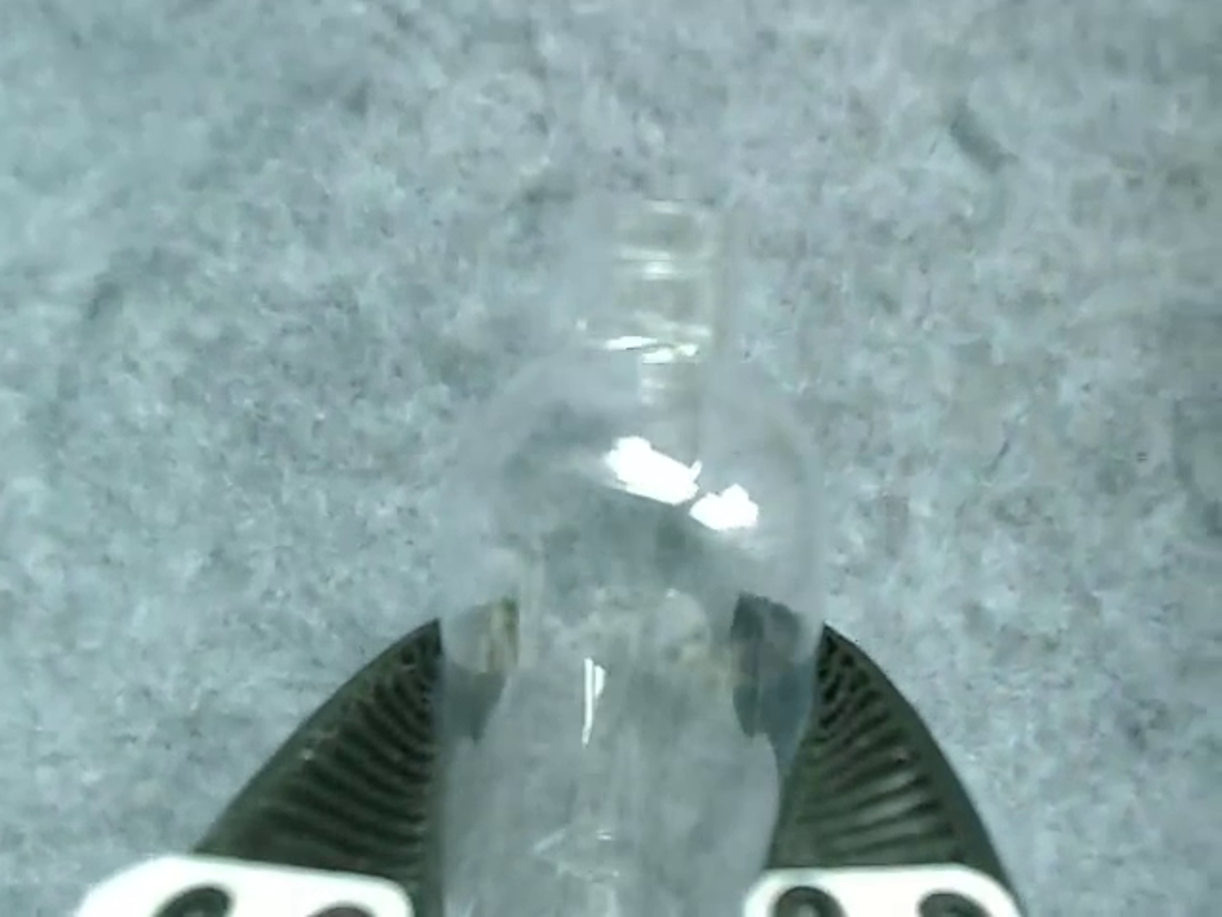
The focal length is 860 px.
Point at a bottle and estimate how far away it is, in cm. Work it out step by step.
Pixel: (634, 539)
Edges: (443, 558), (820, 558)
Span in the image = 820 − 443 = 377 px
Physical span ≈ 5.3 cm
Distance from the camera = focal length × physical span / span in the image = 860 × 5.3 / 377 = 12.1 cm
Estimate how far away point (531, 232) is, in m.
0.123
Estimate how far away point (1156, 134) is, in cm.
13.0
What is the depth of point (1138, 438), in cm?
13.1
